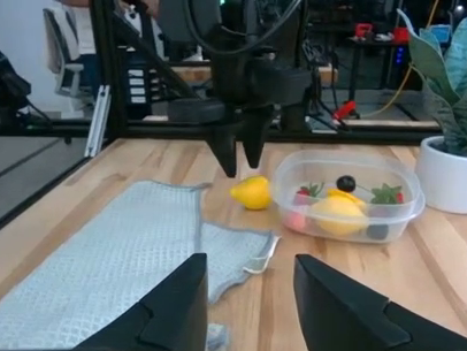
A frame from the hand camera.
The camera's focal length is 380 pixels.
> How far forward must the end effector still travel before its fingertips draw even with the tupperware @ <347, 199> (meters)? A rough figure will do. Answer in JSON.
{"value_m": 0.28}
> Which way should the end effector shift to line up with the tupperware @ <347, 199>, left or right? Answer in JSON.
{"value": "right"}
